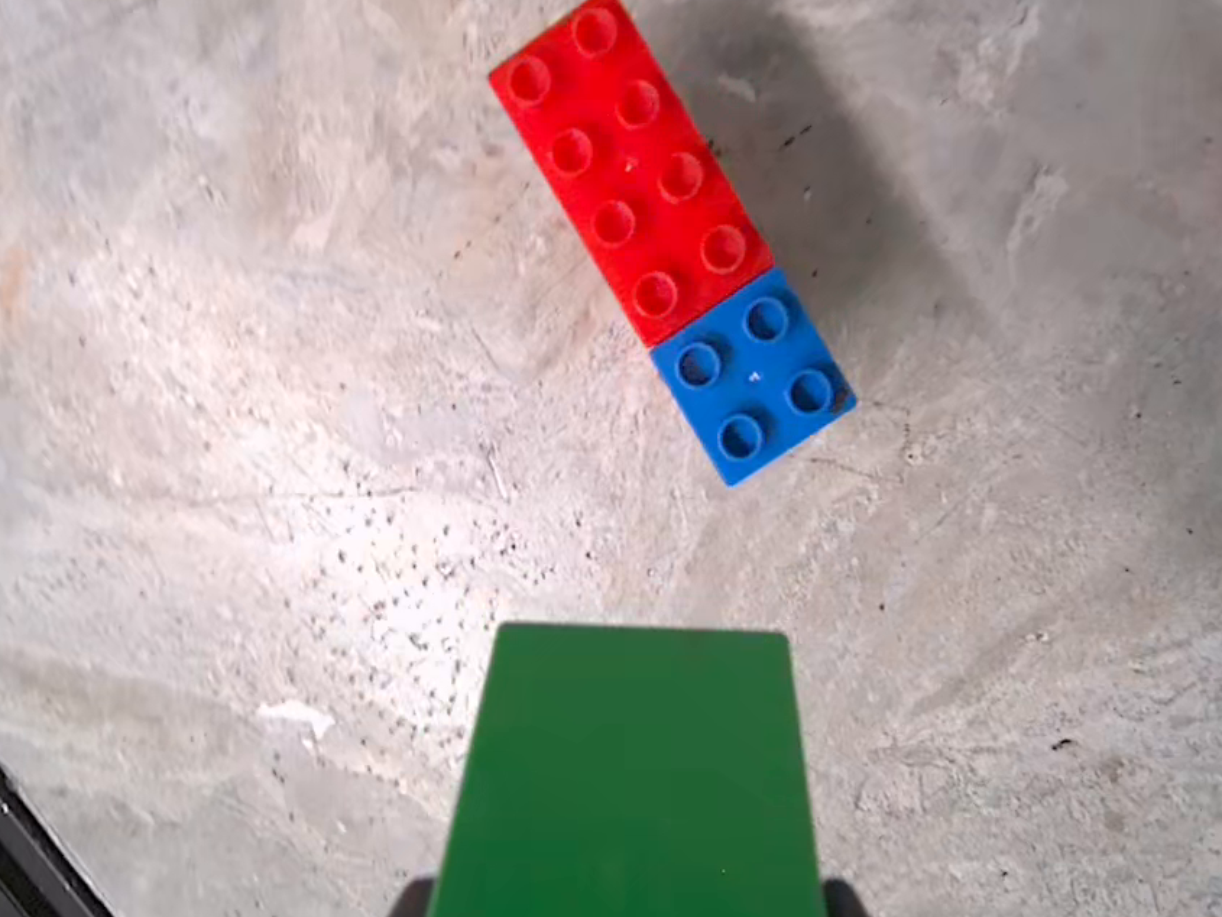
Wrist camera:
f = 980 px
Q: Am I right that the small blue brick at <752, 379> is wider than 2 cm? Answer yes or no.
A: Yes.
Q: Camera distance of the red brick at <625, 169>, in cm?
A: 20.5 cm.
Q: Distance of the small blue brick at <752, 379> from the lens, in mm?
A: 203 mm.
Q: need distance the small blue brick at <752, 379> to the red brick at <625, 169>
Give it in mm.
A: 49 mm.
